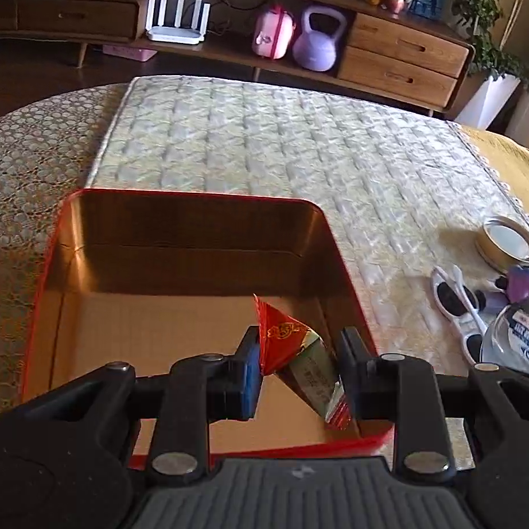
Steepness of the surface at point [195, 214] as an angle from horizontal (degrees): 87°
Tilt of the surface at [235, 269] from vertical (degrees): 83°
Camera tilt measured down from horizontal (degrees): 45°
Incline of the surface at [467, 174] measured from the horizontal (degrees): 0°
